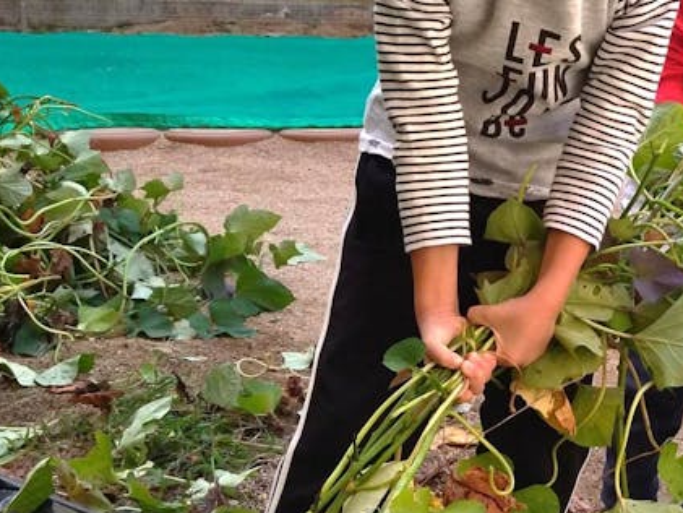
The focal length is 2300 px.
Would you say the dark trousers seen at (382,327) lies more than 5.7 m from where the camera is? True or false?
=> False
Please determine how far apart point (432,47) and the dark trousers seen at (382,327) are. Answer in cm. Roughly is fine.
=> About 43 cm.
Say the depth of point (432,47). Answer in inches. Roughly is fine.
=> That's 100 in.
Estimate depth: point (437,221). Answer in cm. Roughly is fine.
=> Approximately 255 cm.
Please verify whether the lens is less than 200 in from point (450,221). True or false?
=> True
